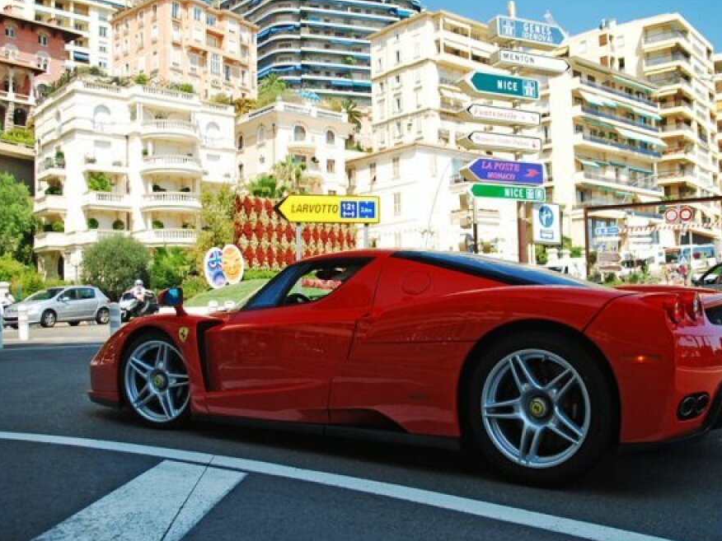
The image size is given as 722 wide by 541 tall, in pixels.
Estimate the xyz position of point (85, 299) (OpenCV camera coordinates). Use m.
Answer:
(-11.03, 1.17, 28.01)

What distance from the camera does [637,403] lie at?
294 centimetres

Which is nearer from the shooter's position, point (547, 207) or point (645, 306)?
point (645, 306)

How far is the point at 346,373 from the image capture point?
3.75 meters

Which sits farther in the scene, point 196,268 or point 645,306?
point 196,268

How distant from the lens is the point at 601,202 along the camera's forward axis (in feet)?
228

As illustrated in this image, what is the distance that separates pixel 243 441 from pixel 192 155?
54.2 metres

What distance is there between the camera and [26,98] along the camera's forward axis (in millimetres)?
76335

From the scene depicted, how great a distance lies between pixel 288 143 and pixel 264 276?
2570 cm

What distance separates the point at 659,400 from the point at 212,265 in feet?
70.3

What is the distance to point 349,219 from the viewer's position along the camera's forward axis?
21893 millimetres

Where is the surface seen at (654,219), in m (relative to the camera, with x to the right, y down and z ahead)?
(30.52, -5.32, 70.14)

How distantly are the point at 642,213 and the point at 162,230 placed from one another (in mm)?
50647

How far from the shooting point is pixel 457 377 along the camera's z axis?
336 centimetres

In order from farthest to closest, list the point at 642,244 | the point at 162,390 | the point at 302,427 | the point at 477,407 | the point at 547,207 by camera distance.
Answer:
the point at 642,244 → the point at 547,207 → the point at 162,390 → the point at 302,427 → the point at 477,407

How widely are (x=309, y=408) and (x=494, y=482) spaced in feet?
3.75

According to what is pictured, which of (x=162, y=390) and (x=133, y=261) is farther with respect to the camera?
(x=133, y=261)

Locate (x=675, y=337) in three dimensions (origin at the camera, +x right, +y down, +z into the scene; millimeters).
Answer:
(1385, 294, 2943)

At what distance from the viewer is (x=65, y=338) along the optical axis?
1715 cm

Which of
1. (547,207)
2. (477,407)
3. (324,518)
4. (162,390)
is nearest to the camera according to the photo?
(324,518)

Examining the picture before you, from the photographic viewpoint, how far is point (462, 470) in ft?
11.7

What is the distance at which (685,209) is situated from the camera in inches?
1280

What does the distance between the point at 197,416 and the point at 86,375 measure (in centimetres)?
409
